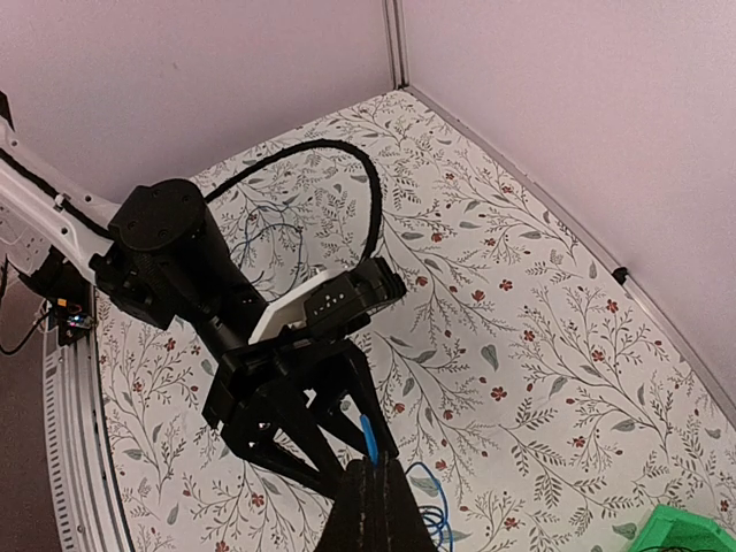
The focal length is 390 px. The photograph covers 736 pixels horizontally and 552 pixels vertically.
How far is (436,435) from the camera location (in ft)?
1.262

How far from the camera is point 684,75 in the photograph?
0.265 meters

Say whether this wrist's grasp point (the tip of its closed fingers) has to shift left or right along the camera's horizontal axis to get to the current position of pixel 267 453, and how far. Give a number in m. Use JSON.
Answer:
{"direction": "left", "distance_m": 0.063}

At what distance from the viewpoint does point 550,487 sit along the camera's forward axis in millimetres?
332

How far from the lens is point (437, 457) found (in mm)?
371

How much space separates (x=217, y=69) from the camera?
630mm

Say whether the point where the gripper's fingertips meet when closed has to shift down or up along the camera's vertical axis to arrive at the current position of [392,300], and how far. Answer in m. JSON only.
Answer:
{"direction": "up", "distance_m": 0.039}

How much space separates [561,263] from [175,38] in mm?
724

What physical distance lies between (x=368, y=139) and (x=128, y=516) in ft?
2.281

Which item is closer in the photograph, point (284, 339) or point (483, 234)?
point (284, 339)

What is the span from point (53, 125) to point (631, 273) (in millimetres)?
995

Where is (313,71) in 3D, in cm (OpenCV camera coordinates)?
(-11.5, -41.2, 72.4)

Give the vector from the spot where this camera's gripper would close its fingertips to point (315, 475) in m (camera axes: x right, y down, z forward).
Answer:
(-0.033, 0.065, 0.114)

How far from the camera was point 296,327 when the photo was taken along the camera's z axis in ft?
0.725

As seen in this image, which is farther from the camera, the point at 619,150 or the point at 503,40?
the point at 503,40

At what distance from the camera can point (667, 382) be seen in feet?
1.199

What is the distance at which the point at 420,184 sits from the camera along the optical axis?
59.5 cm

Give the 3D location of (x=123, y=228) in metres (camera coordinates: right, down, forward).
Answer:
(-0.150, -0.028, 0.206)

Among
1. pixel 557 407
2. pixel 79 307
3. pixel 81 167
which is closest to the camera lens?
pixel 557 407

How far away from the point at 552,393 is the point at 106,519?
0.565 meters

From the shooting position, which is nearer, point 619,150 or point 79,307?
point 619,150

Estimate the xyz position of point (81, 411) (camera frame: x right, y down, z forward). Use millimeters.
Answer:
(-419, 200, 439)

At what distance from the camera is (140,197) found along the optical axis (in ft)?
0.717

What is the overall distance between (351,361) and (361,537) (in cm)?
19.2

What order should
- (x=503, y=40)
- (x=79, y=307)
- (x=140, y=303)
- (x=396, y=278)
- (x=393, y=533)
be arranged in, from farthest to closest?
(x=79, y=307) > (x=503, y=40) > (x=140, y=303) > (x=396, y=278) > (x=393, y=533)

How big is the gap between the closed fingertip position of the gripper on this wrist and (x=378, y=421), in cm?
15.5

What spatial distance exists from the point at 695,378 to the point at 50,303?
3.190 ft
